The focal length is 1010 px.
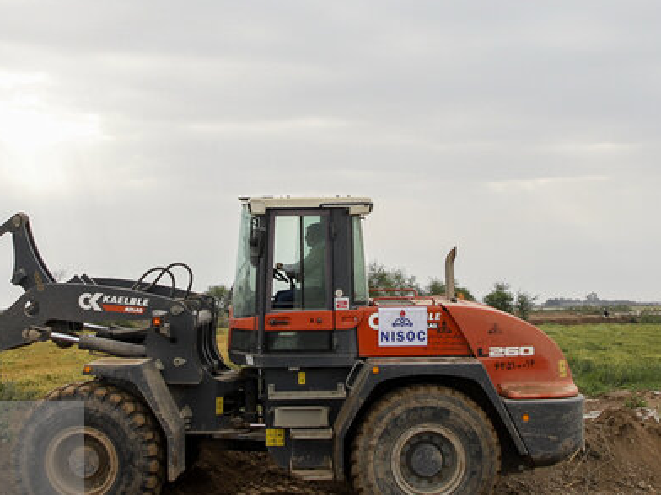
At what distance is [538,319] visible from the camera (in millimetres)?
67525

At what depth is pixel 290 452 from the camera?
10060 mm

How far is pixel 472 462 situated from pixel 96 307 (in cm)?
414

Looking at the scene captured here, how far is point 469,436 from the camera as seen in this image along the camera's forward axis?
9.82 m

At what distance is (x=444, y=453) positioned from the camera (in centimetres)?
988

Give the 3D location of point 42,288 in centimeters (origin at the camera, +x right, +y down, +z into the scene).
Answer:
(-300, 42, 1069)

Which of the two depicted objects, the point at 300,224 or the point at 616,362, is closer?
the point at 300,224

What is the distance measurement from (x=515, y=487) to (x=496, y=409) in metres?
2.11

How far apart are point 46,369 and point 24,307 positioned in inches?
679

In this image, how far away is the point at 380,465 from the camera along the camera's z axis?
32.2 feet

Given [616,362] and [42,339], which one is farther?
[616,362]

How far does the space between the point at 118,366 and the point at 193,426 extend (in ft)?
3.35

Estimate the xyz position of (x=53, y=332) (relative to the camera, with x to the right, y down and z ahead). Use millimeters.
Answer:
(-2907, 880, 10760)

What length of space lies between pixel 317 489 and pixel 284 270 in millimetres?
2717

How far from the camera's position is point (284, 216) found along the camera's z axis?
1010cm

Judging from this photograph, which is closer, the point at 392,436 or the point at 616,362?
the point at 392,436

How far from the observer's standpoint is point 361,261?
10.3 metres

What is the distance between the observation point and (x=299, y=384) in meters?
10.0

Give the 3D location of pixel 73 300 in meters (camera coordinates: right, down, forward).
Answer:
(-2.69, 0.54, 10.70)

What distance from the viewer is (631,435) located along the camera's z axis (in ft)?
42.5

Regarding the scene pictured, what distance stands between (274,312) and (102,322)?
6.33 ft
